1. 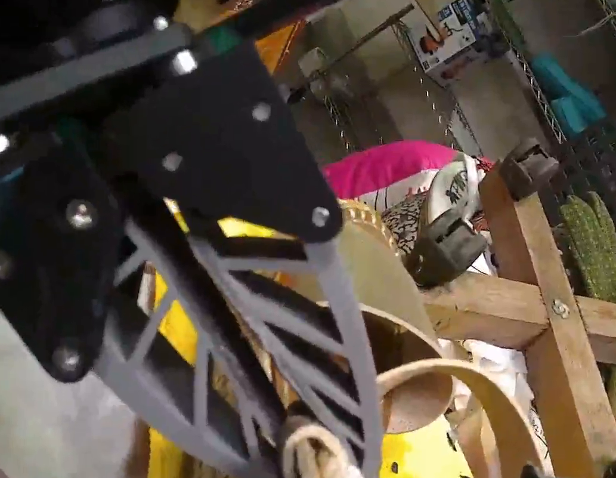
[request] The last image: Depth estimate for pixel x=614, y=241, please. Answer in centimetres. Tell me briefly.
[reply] Maybe 55.3 cm.
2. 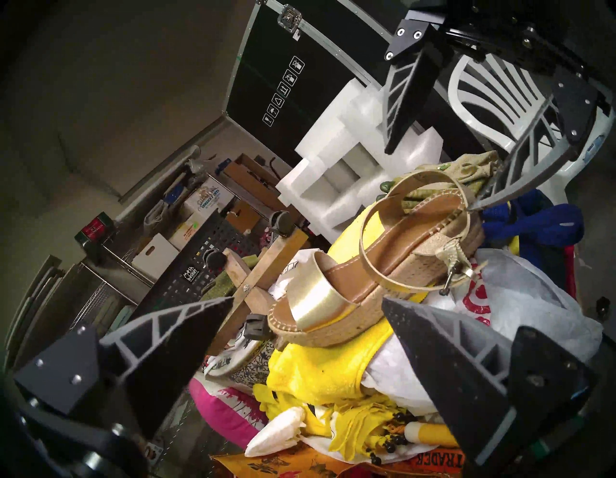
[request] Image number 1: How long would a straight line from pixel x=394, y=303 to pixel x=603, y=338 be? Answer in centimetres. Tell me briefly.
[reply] About 30.6 cm.
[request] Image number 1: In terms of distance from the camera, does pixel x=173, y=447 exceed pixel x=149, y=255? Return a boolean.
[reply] True
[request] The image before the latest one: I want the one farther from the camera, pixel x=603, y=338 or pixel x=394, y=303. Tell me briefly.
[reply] I think pixel x=603, y=338.
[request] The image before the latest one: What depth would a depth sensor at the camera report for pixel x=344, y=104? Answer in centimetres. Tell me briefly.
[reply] About 271.3 cm.
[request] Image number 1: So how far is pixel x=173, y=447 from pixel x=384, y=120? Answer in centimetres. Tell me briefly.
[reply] About 262.0 cm apart.
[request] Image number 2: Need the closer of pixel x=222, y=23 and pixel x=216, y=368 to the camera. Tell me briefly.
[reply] Looks like pixel x=216, y=368.
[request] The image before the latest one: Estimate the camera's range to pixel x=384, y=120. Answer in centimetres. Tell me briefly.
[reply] It's 271.4 cm away.
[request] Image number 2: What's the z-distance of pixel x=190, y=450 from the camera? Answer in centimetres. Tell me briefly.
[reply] It's about 167.9 cm away.
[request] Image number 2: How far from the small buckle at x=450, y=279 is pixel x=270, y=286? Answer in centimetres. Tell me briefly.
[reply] Around 37.9 cm, point to point.
